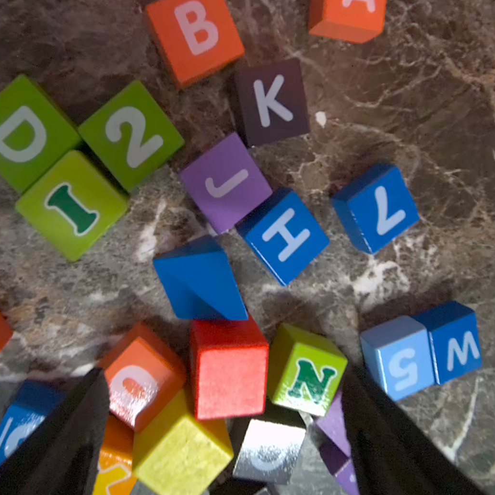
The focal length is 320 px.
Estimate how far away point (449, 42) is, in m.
0.166
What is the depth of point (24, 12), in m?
0.127
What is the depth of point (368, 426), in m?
0.079
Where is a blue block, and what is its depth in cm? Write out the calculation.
Location: (373, 206)
Opposite edges: (356, 179), (397, 235)
Size in pixels = √((397 − 356)² + (235 − 179)²) = 69 px
Physical size ≈ 3.2 cm
Depth = focal length × physical size ÷ size in pixels = 320 × 3.2 ÷ 69 = 14.8 cm
